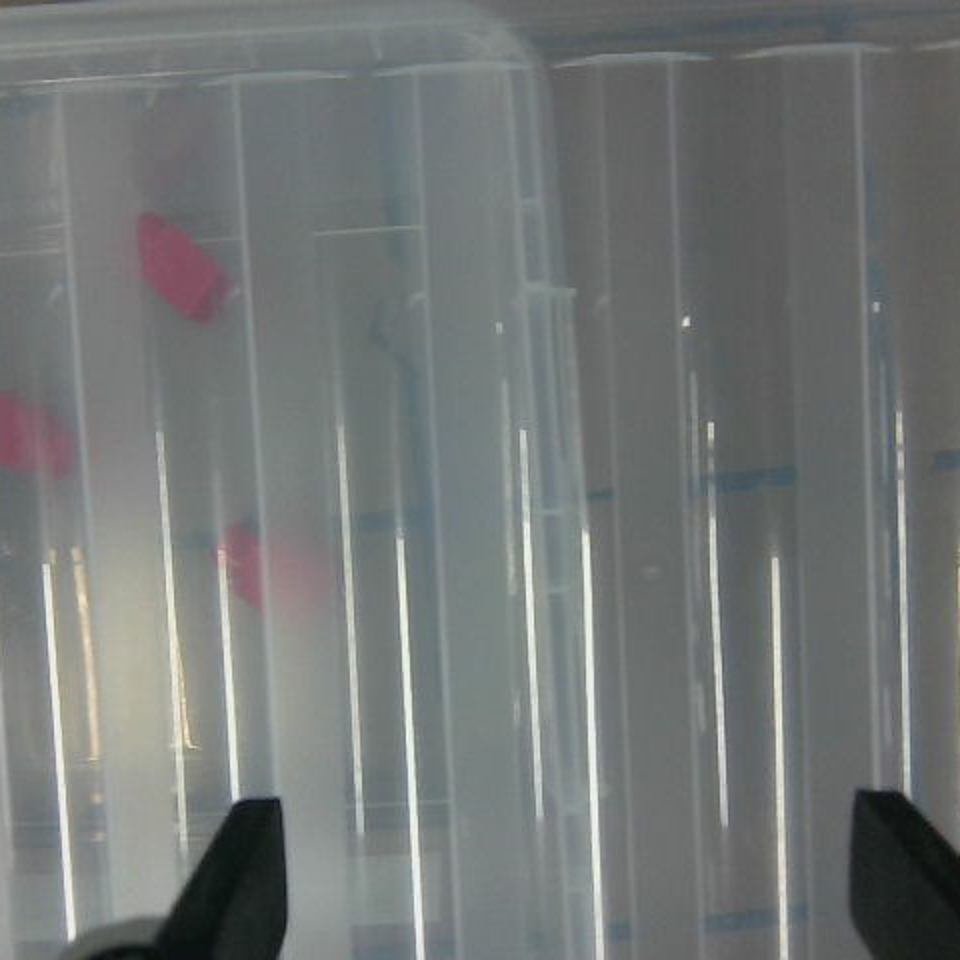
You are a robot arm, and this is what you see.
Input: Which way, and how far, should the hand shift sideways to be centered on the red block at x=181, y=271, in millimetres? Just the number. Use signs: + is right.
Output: -118
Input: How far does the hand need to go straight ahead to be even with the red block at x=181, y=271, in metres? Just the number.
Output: 0.163
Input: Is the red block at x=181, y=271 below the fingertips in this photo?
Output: no
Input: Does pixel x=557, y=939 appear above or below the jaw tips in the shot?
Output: below
